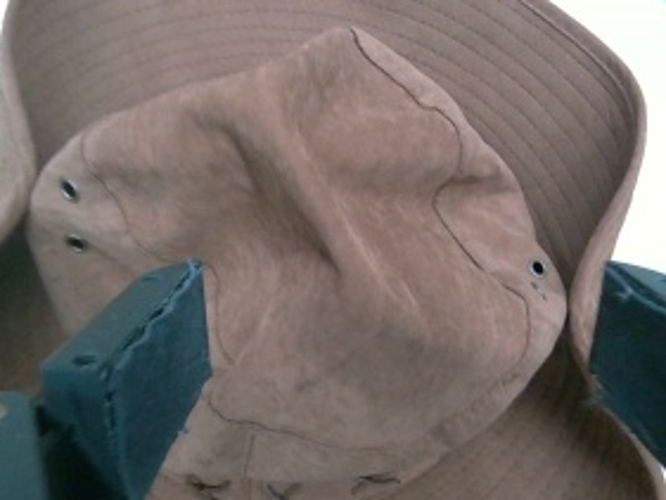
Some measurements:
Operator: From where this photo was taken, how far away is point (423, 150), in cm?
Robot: 17.1 cm
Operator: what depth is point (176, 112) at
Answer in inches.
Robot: 6.0 in
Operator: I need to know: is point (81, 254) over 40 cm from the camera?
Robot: no
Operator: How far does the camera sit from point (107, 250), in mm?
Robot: 177 mm
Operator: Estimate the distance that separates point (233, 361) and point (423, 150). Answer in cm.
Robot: 9.1 cm
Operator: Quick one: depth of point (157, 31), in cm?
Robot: 24.2 cm
